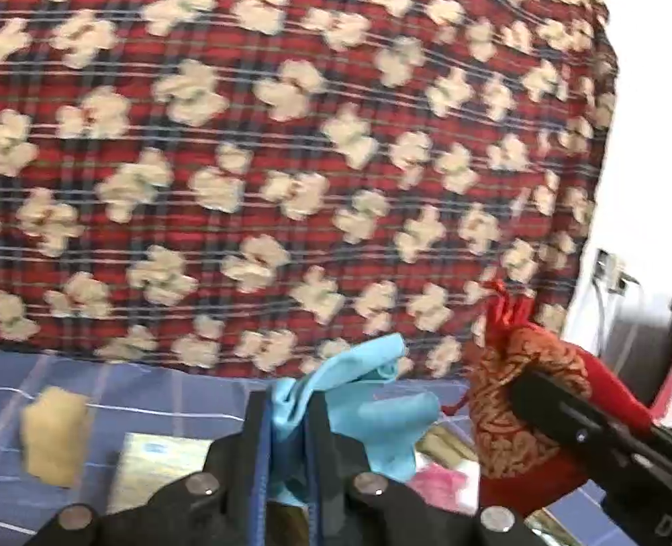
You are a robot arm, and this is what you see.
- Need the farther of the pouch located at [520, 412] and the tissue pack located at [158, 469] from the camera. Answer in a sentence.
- It would be the tissue pack.
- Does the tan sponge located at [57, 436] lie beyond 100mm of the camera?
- yes
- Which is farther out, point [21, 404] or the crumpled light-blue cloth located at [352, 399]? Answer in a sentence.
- My answer is point [21, 404].
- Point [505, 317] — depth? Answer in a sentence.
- I'd estimate 191mm.
